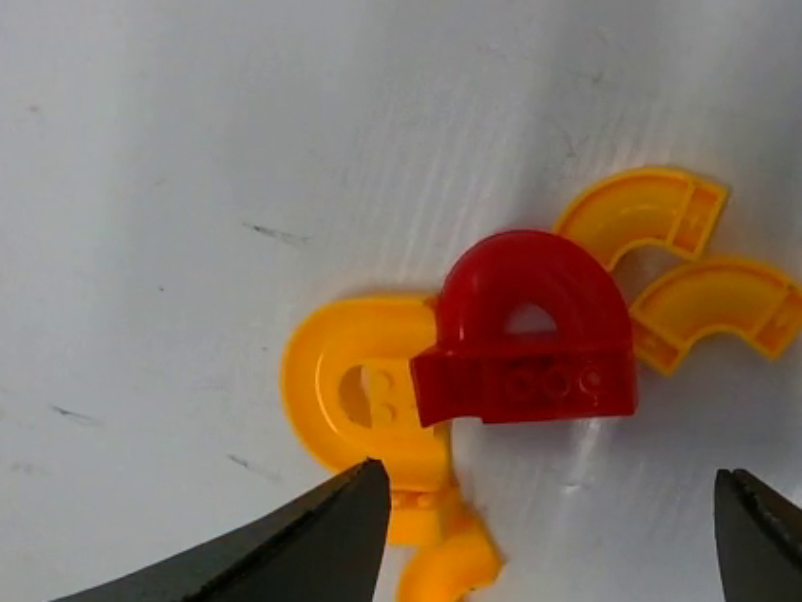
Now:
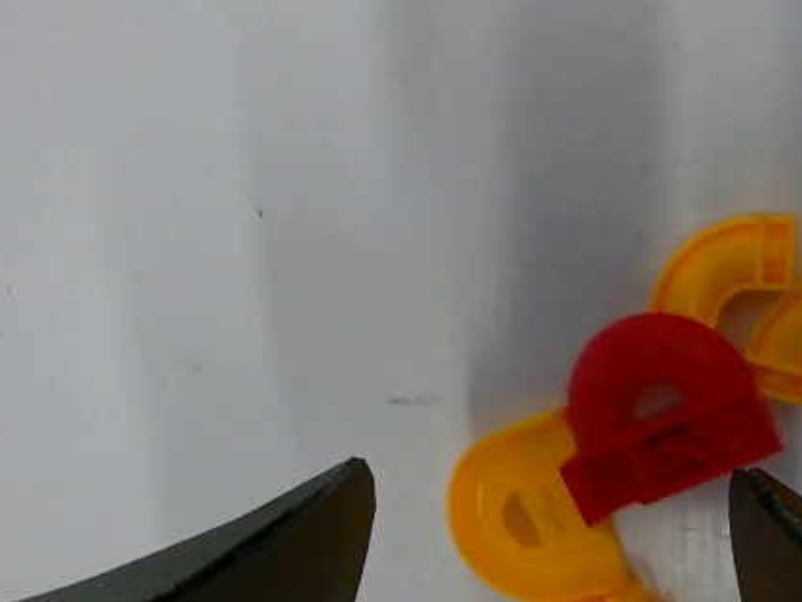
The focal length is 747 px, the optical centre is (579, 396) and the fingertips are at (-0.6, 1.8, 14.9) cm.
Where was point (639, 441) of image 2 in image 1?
[499, 359]
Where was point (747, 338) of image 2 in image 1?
[638, 294]
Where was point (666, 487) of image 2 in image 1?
[512, 412]
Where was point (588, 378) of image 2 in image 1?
[469, 277]
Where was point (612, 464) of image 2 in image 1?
[466, 372]
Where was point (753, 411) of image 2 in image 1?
[620, 367]
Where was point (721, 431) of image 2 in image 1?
[582, 377]
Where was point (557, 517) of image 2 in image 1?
[394, 404]
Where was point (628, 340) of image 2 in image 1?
[521, 253]
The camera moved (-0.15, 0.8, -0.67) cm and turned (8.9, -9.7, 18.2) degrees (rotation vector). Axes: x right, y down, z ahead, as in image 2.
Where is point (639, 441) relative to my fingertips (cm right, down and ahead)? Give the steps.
In image 1: (499, 359)
Lens distortion: small
Without the rotation = (499, 359) rotated by (-8.9, 9.7, -18.2) degrees = (635, 481)
Parallax in y = 481 - 441 = 40 px
Pixels from centre = 481 - 396 = 85 px
Depth = (focal length · move down - pixels from centre · move ahead) / parallax = (747 · 0.8 - 85 · (-0.67)) / 40 = (597.6 - (-56.95)) / 40 = 654.55 / 40 = 16.4 cm
Right of the camera = (x - centre x) · depth / focal length = (639 - 579) · 16.4 / 747 = 1.3 cm
Down from the camera = (y - centre y) · depth / focal length = (441 - 396) · 16.4 / 747 = 1.0 cm
From the fingertips = (right, down, depth) - fingertips = (1.3, 1.0, 16.4) - (-0.6, 1.8, 14.9) = (1.9, -0.8, 1.5) cm
Would the fingertips close on that exact spot? no
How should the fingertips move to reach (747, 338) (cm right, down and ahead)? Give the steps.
In image 1: (638, 294)
Lens distortion: small
Without the rotation = (638, 294) rotated by (-8.9, 9.7, -18.2) degrees = (748, 374)
Parallax in y = 374 - 338 = 36 px
Pixels from centre = 374 - 396 = -22 px
Depth = (focal length · move down - pixels from centre · move ahead) / parallax = (747 · 0.8 - (-22) · (-0.67)) / 36 = (597.6 - 14.74) / 36 = 582.86 / 36 = 16.2 cm
Right of the camera = (x - centre x) · depth / focal length = (747 - 579) · 16.2 / 747 = 3.6 cm
Down from the camera = (y - centre y) · depth / focal length = (338 - 396) · 16.2 / 747 = -1.3 cm
From the fingertips = (right, down, depth) - fingertips = (3.6, -1.3, 16.2) - (-0.6, 1.8, 14.9) = (4.2, -3.1, 1.3) cm
Would the fingertips close on that exact spot? no
